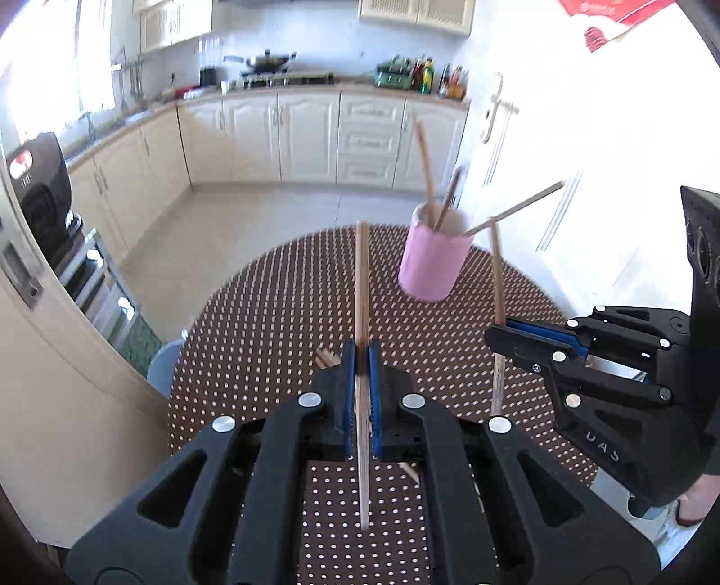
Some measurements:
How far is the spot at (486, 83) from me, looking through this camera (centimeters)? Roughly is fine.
117
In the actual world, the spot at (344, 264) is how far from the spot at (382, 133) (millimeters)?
1500
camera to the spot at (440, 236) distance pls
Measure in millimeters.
300
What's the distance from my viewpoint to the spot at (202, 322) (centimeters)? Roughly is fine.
32
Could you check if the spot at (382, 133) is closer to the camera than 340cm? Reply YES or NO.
YES.
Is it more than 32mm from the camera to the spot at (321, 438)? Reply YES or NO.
YES.
